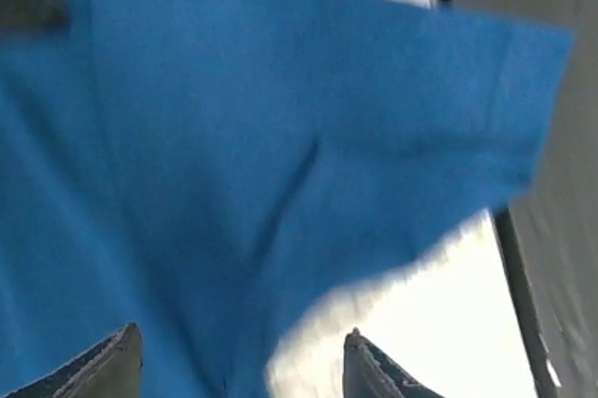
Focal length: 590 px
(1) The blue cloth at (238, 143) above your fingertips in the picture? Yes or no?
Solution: Yes
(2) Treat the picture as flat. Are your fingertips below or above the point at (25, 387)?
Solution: Above
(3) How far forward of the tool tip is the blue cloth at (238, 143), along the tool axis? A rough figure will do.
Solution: 12 centimeters
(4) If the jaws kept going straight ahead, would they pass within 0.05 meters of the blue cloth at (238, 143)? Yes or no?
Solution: Yes
